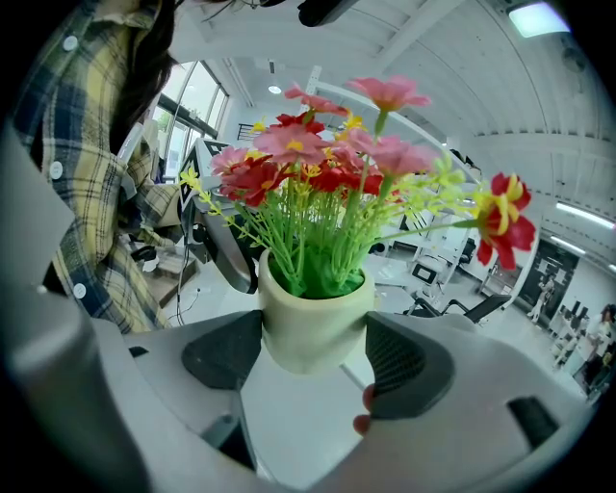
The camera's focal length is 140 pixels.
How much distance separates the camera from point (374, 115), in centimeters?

around 68.3 cm

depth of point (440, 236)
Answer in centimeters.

around 111.2 cm

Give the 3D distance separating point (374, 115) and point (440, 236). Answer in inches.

around 47.6 in

